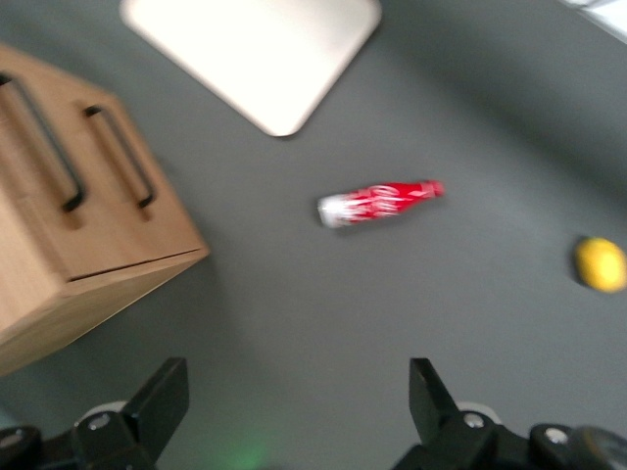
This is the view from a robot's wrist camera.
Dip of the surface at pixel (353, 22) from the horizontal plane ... 0°
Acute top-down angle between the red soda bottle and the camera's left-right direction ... 13°
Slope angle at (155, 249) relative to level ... 89°
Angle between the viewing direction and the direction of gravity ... 9°
